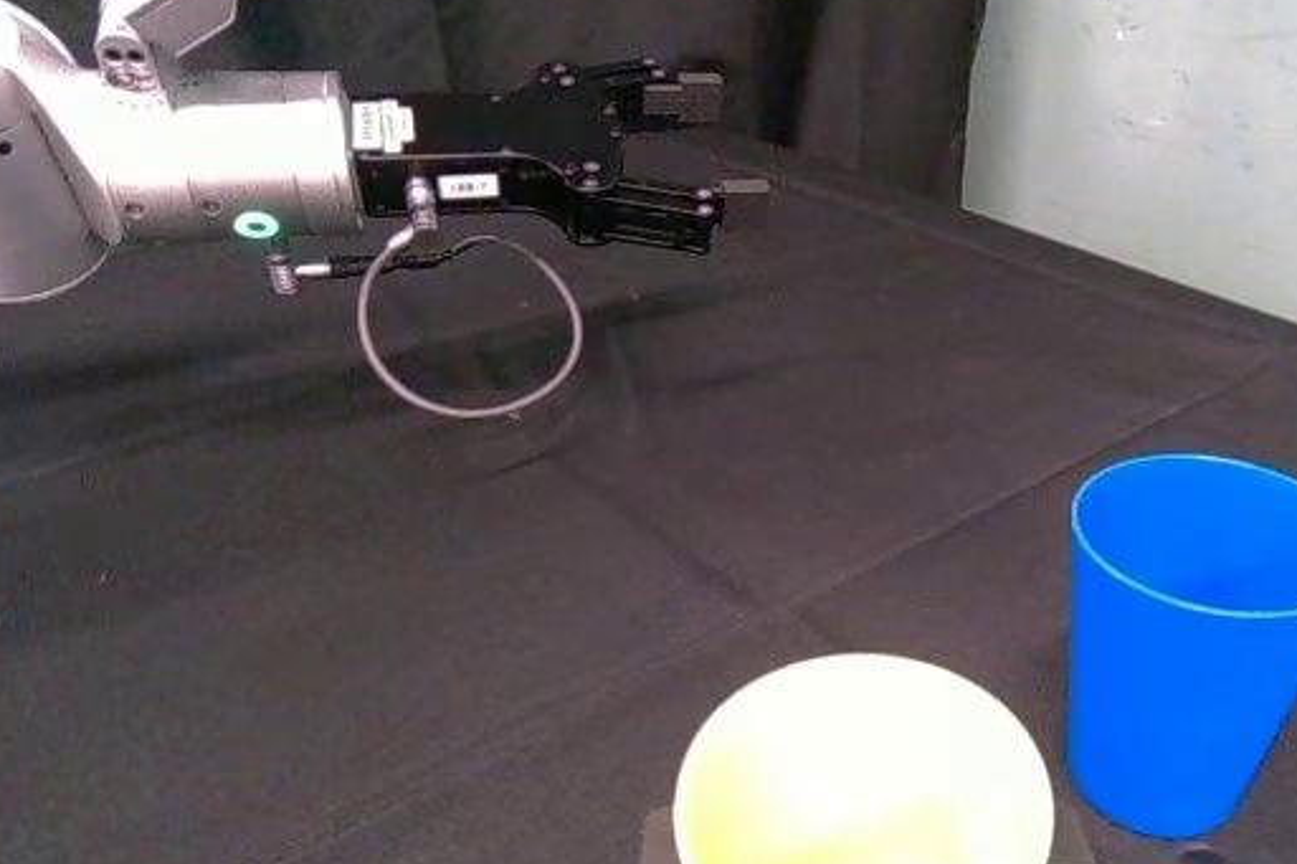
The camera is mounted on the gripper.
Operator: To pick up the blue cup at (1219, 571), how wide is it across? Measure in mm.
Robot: about 55 mm
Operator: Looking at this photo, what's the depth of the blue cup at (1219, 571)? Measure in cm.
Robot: about 25.8 cm
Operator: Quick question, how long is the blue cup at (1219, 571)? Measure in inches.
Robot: about 3.7 in
